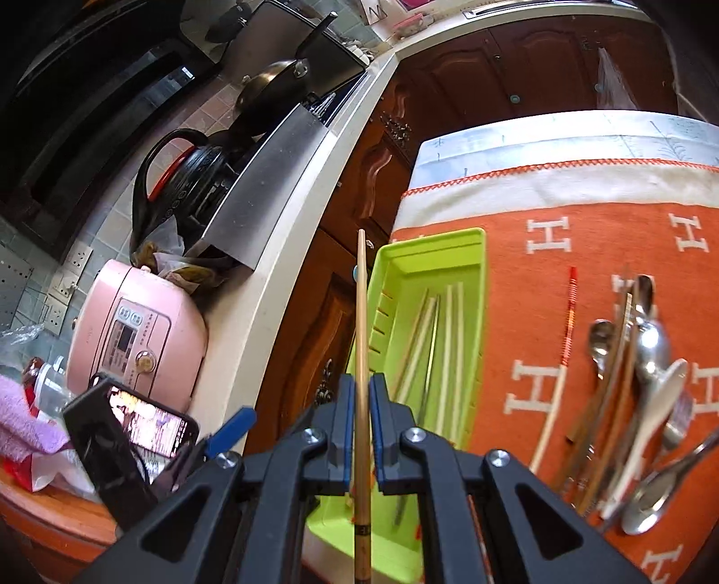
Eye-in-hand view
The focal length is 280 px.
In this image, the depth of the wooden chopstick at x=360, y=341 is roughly 13.8 centimeters.
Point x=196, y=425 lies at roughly 28.2 centimeters from the camera.
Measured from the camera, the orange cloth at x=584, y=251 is 18.4 centimeters away.
